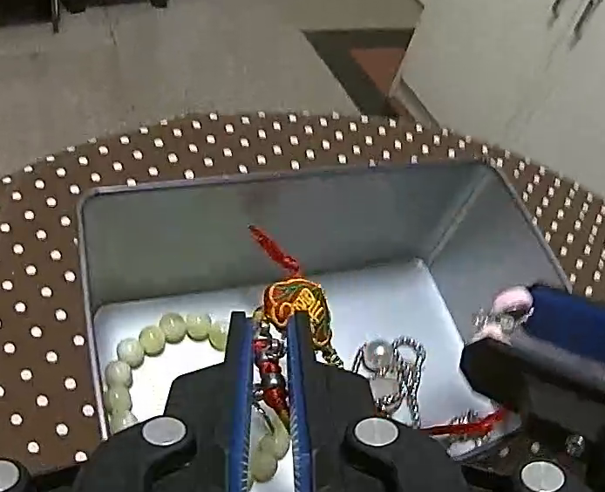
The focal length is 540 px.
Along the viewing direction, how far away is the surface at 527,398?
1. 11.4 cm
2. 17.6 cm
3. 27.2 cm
1. 11.4 cm
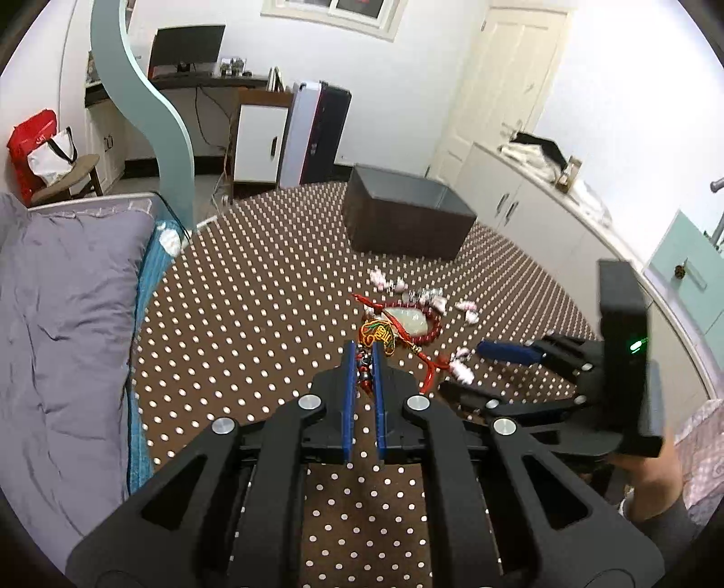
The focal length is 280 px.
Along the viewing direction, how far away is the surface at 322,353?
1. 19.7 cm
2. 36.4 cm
1. 19.7 cm
